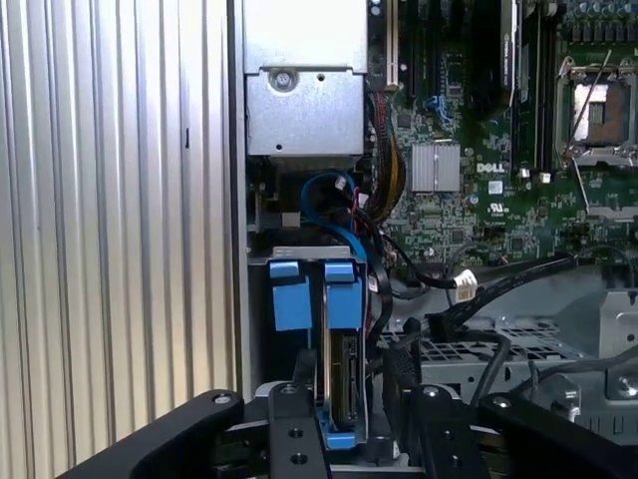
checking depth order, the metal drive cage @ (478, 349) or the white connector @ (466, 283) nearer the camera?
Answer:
white connector
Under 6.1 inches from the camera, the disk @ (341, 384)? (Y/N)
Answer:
N
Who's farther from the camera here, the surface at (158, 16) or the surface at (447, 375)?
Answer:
surface at (158, 16)
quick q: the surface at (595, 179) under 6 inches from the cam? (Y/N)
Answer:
N
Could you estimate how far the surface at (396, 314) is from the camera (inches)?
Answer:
14.9
